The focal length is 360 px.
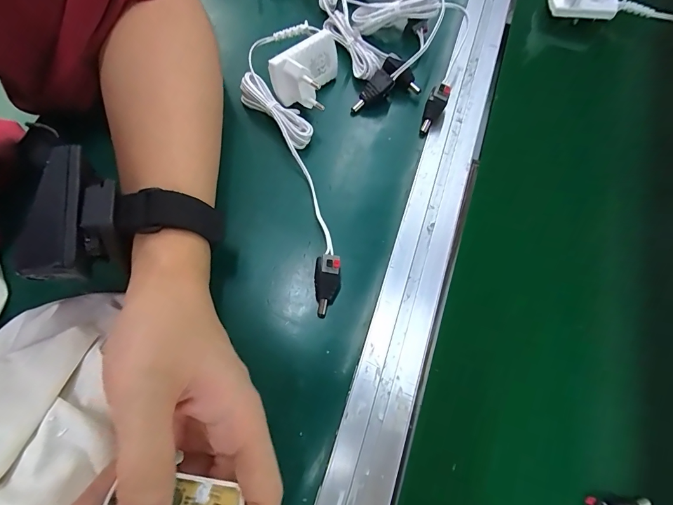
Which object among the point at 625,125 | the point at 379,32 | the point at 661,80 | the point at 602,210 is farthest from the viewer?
the point at 602,210

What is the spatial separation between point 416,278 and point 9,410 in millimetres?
242

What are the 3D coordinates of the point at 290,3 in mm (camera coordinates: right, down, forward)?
(-44, -239, 348)

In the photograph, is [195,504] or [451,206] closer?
[195,504]

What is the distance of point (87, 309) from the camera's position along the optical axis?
8.88 inches

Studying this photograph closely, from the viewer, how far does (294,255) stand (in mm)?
266

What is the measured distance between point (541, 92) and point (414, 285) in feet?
1.19

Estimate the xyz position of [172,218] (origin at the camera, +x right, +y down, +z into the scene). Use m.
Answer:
(-0.091, -0.019, 0.202)

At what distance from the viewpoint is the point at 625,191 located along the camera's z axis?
552 mm

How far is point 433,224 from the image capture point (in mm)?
273

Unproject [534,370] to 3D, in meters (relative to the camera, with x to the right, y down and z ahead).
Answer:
(0.429, 0.256, 0.786)

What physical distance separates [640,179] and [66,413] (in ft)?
2.30

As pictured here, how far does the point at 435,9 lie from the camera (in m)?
0.31

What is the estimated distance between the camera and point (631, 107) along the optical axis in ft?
1.48

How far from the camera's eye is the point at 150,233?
198mm

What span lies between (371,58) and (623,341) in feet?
2.35

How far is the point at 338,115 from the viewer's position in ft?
1.02

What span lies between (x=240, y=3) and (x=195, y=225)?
0.26 metres

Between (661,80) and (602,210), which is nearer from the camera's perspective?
(661,80)

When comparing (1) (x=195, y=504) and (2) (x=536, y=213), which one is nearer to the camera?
(1) (x=195, y=504)

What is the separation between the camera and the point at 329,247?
0.810ft

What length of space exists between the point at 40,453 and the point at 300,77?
276mm

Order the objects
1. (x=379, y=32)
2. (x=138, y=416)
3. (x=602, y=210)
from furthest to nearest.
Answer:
1. (x=602, y=210)
2. (x=379, y=32)
3. (x=138, y=416)
